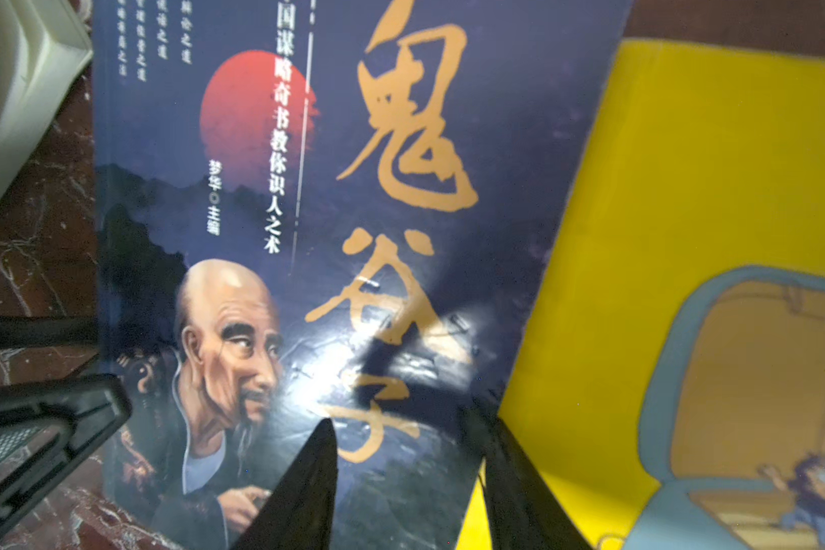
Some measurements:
[request] From the camera's perspective, is 'to the left of the dark portrait book located at [298, 153]' a wrong description of where the yellow cartoon book located at [690, 205] is?
[reply] Yes
[request] Suppose the yellow cartoon book located at [690, 205] gets carried past the dark portrait book located at [298, 153] to its far side. Would it go left or right across the image?
[reply] Left
